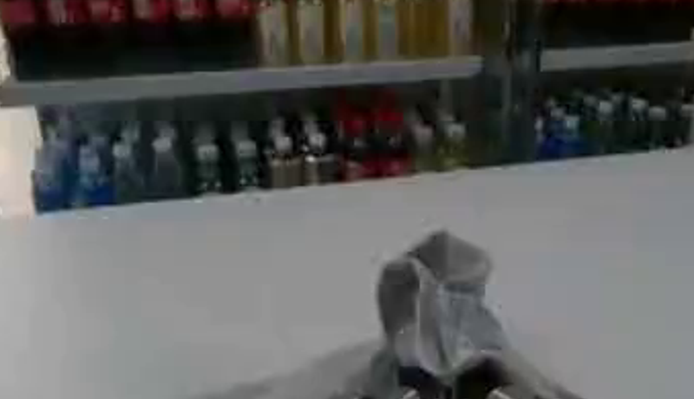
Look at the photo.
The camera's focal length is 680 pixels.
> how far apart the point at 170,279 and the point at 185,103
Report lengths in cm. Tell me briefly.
Straight line: 110 cm.
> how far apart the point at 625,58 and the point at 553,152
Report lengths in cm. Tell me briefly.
Straight line: 25 cm.
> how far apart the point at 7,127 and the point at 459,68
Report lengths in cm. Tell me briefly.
Straight line: 104 cm.
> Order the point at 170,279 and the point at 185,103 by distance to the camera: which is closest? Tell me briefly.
The point at 170,279 is closer to the camera.
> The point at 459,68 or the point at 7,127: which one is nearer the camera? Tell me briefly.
The point at 459,68 is closer.
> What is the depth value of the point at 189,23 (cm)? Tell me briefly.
Its depth is about 125 cm.
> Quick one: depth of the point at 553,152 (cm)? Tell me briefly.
Its depth is about 145 cm.
